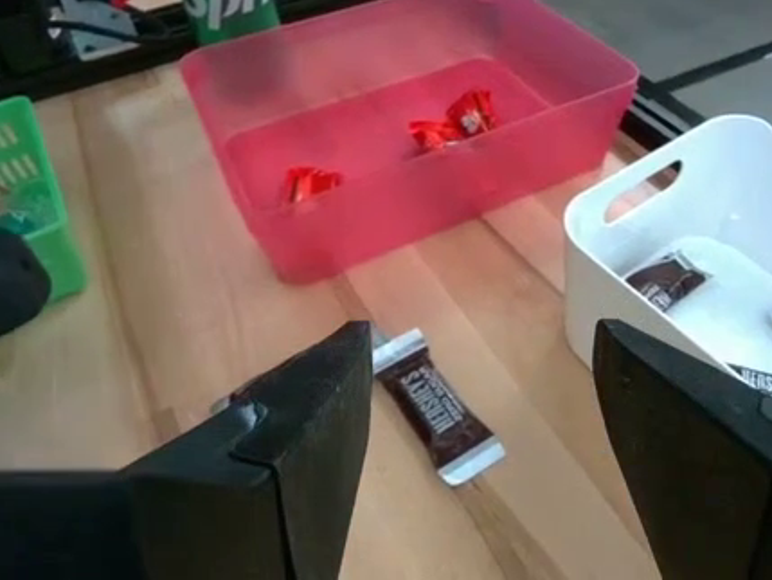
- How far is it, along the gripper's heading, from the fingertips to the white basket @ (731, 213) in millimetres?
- 220 mm
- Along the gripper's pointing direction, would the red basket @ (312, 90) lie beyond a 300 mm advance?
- Yes
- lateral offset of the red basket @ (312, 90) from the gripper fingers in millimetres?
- 112 mm to the left
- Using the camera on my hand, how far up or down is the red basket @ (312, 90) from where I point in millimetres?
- 13 mm up
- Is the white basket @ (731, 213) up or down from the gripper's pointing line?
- Down
